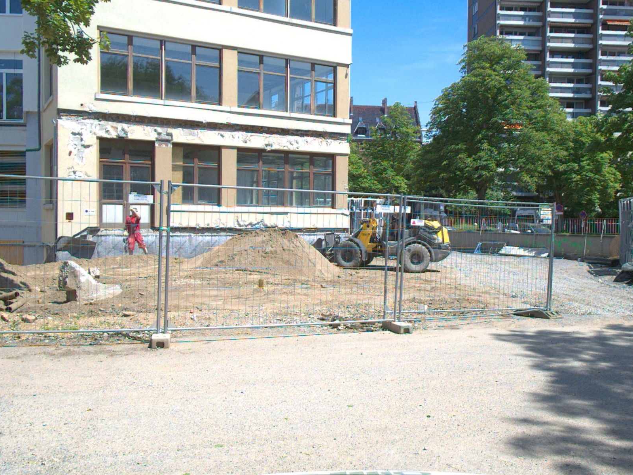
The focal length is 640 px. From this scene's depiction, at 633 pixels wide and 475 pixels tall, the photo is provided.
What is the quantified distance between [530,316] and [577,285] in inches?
257

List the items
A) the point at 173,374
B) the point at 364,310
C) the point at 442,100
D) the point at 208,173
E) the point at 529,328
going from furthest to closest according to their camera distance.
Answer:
the point at 442,100 → the point at 208,173 → the point at 364,310 → the point at 529,328 → the point at 173,374

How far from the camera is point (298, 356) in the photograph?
776cm

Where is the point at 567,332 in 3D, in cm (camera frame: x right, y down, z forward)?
(387, 140, 968)

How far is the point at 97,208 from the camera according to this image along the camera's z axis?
2616 centimetres

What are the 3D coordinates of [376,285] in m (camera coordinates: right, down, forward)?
(1.60, 1.20, 16.90)

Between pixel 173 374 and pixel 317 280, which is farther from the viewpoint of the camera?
pixel 317 280

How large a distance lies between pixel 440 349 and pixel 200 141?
2150cm

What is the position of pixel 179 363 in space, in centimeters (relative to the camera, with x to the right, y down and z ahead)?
(-155, 137, 736)

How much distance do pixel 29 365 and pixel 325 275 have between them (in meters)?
12.3

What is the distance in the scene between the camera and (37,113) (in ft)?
100

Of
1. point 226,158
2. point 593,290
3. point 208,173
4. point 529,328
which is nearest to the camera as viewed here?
point 529,328

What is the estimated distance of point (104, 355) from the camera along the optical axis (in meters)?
7.66

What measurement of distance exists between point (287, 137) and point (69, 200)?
32.9 feet

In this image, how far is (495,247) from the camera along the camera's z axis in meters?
34.9

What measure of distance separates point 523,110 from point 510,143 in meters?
2.42

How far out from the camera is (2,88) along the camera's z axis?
1208 inches

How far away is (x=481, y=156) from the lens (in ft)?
125

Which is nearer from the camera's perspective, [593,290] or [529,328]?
[529,328]

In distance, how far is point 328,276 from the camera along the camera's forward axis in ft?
61.9

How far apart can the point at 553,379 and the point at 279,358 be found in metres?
3.11

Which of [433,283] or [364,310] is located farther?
[433,283]

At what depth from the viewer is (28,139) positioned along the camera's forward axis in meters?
30.8
